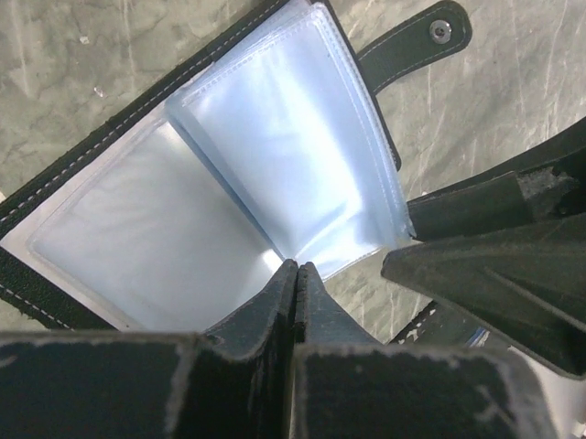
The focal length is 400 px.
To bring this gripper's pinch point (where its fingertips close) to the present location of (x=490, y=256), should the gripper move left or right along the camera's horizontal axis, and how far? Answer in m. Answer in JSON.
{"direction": "right", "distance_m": 0.063}

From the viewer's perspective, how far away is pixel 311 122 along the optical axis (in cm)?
15.5

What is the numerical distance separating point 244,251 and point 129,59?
0.081 metres

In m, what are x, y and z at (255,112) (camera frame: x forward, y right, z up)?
(0.148, -0.013, 0.040)

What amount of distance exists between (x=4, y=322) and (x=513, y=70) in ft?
0.989

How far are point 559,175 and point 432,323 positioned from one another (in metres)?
0.159

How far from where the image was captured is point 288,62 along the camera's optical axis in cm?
14.8

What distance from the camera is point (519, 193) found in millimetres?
142

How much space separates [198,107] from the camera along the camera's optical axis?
0.462 feet

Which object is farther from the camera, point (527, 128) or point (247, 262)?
point (527, 128)

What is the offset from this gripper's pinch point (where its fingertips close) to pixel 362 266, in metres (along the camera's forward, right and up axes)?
(0.065, 0.035, -0.007)

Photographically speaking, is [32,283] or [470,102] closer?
[32,283]

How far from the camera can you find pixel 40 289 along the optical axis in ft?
0.429

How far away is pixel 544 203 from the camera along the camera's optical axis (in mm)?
141

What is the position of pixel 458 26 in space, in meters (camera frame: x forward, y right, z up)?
(0.208, 0.090, 0.105)

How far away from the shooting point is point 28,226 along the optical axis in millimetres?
125

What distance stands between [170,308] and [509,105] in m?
0.250

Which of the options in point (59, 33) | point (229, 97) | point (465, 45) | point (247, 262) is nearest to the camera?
point (59, 33)

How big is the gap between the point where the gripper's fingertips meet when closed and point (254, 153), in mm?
47

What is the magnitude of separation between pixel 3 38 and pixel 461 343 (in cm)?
31.2

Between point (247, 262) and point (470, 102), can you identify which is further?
point (470, 102)

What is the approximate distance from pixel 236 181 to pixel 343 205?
0.150 feet

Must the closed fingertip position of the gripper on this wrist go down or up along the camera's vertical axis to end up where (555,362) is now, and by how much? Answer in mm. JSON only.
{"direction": "down", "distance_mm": 33}

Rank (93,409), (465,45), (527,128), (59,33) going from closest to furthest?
1. (93,409)
2. (59,33)
3. (465,45)
4. (527,128)

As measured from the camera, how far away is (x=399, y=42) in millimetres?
193

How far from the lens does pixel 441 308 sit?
269mm

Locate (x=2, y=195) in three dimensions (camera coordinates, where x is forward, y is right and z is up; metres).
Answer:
(0.121, -0.085, 0.007)
